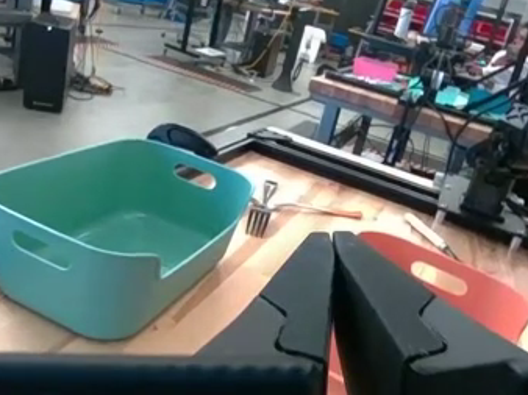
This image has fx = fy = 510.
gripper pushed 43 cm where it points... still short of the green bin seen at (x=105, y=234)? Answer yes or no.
No
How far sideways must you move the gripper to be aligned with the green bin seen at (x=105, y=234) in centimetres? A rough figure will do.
Left by 18 cm
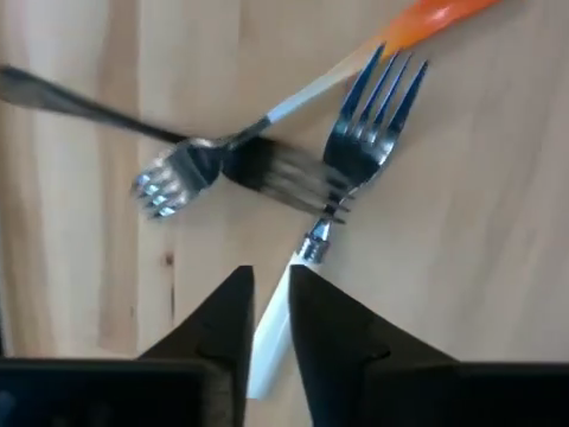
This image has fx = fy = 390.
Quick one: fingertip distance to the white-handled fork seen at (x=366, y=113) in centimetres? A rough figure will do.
About 7 cm
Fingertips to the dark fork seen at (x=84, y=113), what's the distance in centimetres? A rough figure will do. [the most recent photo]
About 12 cm
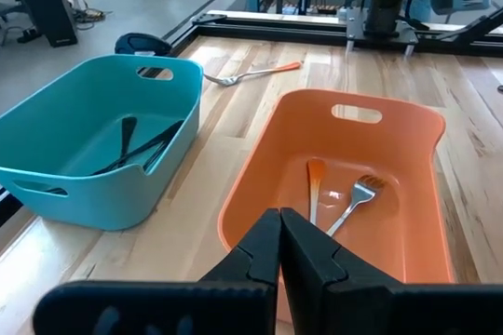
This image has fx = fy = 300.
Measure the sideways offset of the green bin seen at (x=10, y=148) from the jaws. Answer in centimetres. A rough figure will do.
Left by 23 cm
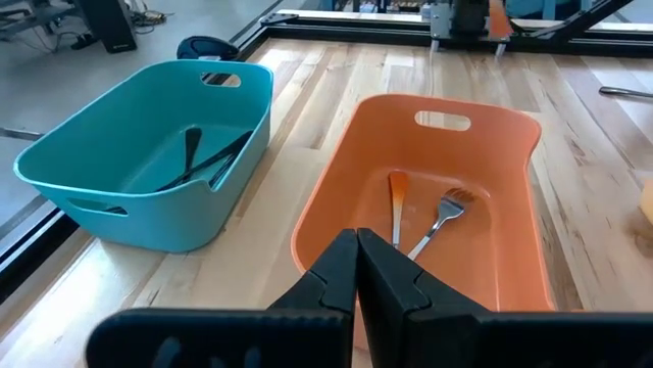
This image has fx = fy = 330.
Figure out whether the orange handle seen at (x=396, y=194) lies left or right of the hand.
Right
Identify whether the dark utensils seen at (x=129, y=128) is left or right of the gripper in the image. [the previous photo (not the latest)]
Left
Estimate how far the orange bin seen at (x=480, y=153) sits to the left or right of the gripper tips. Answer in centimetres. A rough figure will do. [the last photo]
Right by 12 cm
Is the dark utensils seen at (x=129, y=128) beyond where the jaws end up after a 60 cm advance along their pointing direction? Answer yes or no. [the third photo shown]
No
